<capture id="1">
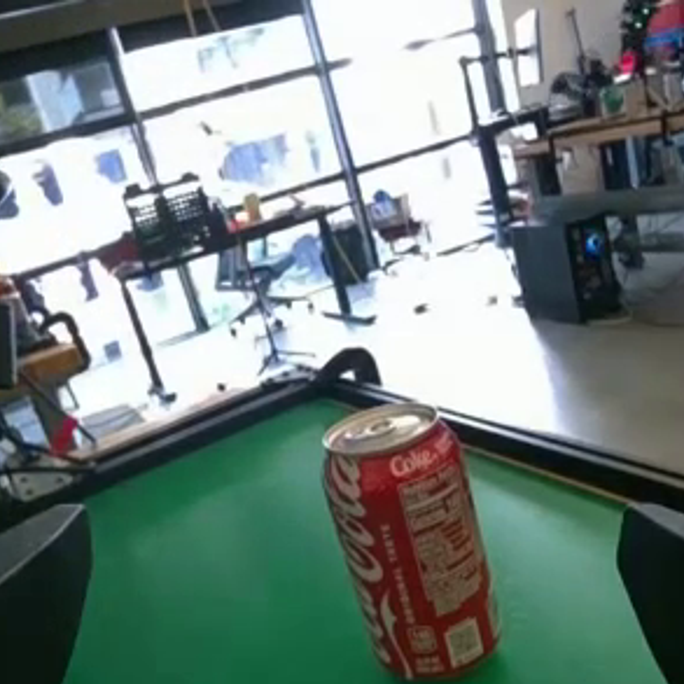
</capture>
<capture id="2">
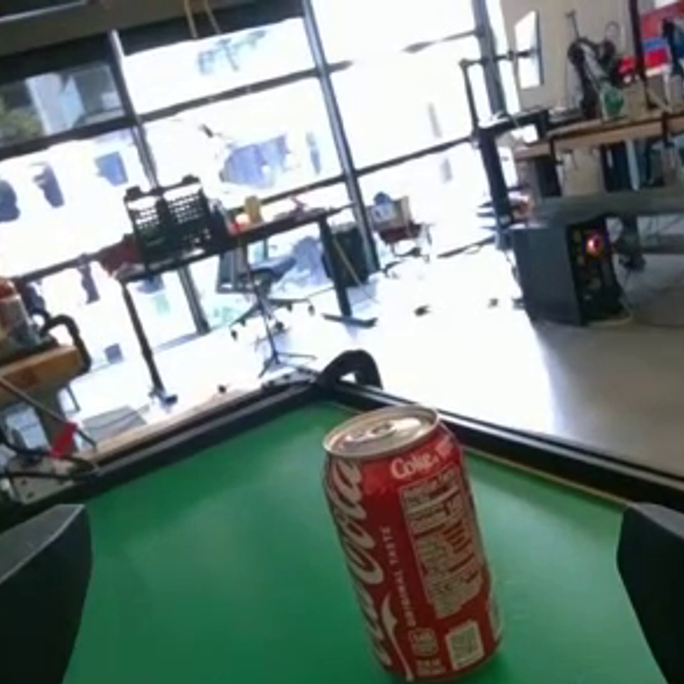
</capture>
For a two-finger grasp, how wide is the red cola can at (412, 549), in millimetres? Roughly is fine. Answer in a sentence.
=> It measures about 61 mm.
